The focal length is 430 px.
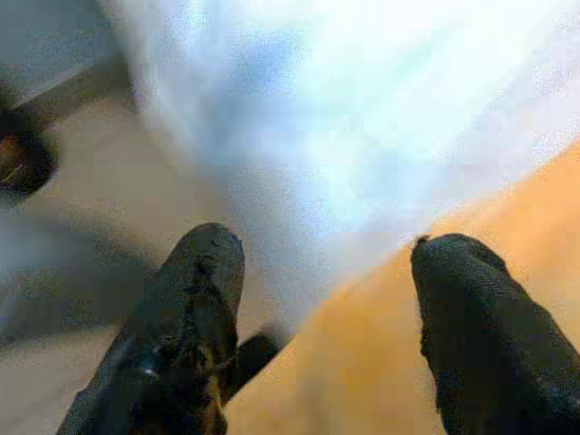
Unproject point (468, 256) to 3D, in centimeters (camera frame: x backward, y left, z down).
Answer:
(-8.4, -3.5, 0.8)

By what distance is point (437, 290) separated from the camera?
87 millimetres

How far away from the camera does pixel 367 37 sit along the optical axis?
6.74 inches

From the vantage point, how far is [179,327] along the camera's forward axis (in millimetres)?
65

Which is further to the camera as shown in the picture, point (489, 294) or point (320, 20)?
point (320, 20)

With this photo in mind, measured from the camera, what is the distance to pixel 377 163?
0.17 metres

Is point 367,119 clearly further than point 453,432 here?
Yes

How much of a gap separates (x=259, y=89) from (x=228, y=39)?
0.127 ft

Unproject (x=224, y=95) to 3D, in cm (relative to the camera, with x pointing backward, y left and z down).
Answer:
(-21.8, 3.4, -6.2)

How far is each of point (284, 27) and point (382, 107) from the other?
0.07m

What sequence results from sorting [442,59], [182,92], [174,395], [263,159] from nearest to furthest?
[174,395], [442,59], [263,159], [182,92]

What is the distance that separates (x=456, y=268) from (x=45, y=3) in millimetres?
1138

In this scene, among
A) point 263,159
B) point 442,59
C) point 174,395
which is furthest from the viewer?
point 263,159

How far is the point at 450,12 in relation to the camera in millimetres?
156

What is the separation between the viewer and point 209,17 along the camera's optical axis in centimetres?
22.8

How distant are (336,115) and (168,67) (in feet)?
0.47

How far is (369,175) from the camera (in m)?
0.17

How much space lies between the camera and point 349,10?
18.0 centimetres

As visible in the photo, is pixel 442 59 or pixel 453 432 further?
pixel 442 59

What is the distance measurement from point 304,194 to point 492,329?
4.78 inches

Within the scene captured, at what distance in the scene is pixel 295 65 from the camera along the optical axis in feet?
0.61

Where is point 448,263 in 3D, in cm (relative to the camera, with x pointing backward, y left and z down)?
(-8.4, -3.1, 0.9)

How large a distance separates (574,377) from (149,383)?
60 mm
